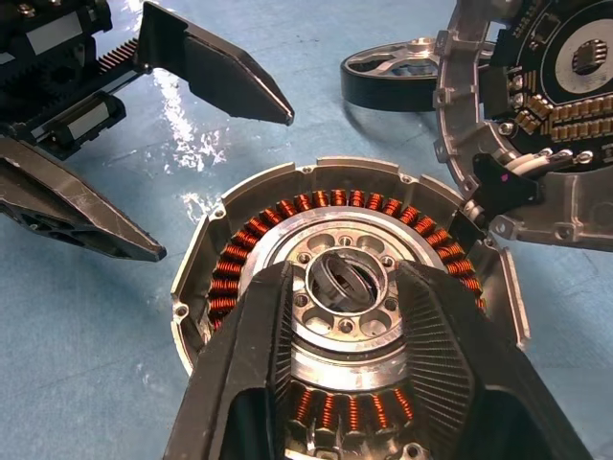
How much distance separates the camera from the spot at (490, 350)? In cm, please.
6.3 cm
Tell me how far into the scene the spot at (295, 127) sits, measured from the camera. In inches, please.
7.7 in
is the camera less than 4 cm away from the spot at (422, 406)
nope
